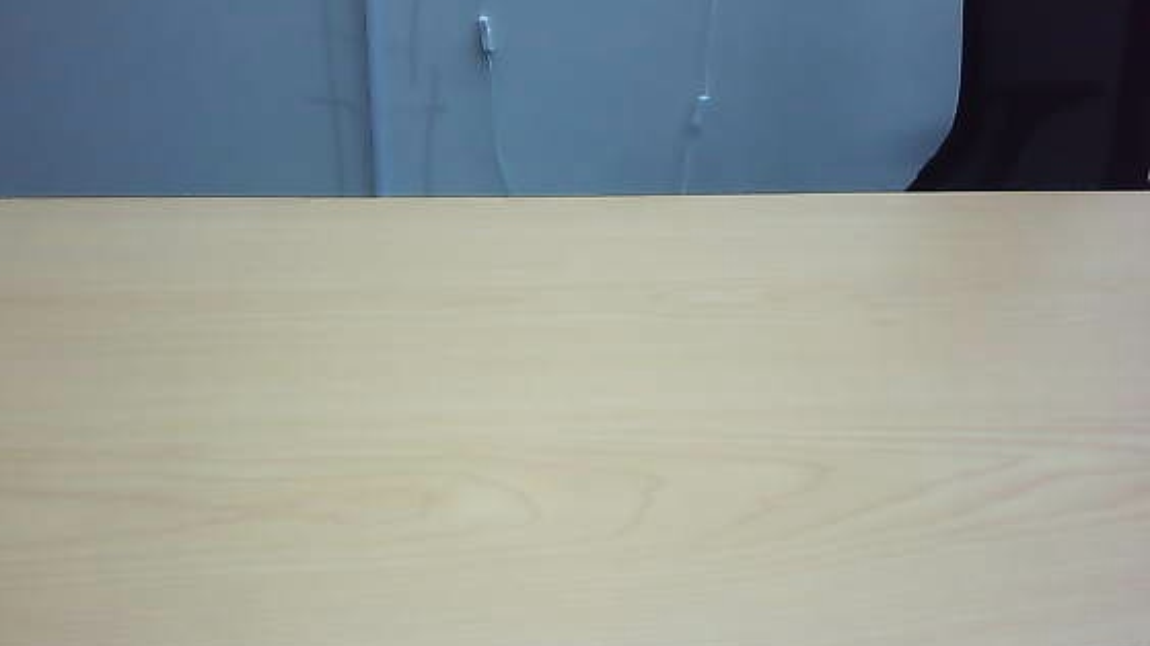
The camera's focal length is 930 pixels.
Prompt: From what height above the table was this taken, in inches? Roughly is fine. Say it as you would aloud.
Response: Nine inches.

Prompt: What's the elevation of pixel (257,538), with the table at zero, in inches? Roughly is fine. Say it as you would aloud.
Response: Zero inches.

